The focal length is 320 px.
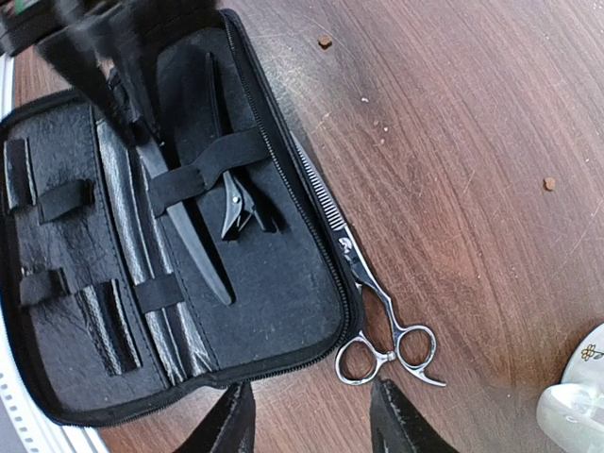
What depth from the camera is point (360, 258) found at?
0.167 metres

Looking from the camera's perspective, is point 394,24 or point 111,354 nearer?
point 111,354

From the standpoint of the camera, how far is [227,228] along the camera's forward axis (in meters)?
0.151

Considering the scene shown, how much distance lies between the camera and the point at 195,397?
6.61 inches

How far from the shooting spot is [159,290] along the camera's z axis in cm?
16.5

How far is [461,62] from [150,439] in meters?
0.327

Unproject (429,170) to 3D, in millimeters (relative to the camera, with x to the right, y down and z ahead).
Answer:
(69, -30, 168)

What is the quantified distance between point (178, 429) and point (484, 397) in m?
0.193

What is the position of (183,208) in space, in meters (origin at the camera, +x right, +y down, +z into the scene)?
(-0.064, -0.009, 0.158)

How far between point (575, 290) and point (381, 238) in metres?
0.138

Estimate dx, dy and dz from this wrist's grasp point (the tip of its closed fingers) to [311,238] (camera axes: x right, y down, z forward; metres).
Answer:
(0.001, -0.048, 0.055)

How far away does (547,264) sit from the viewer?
156mm

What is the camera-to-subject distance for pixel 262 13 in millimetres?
188

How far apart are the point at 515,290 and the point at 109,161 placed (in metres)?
0.262

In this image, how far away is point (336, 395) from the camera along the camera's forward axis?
0.161 metres

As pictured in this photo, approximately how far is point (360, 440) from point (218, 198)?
16.0 cm

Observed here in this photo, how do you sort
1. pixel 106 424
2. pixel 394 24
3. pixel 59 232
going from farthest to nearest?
pixel 394 24
pixel 59 232
pixel 106 424

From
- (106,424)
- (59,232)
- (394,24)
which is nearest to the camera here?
(106,424)

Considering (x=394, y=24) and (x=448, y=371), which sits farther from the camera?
(x=394, y=24)

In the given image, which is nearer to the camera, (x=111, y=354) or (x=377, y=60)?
(x=111, y=354)

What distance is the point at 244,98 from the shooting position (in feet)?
0.520

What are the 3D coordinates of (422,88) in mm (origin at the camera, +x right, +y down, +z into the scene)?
(70, -82, 173)

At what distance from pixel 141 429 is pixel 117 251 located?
0.412ft

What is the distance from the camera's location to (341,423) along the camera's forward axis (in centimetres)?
15.9

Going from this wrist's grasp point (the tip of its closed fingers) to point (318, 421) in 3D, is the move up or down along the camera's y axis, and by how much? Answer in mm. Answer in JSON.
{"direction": "down", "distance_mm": 59}

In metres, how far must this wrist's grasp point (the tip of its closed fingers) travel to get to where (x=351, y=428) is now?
0.095

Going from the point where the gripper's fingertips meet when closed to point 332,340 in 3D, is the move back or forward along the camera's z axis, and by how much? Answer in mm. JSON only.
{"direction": "forward", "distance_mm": 50}
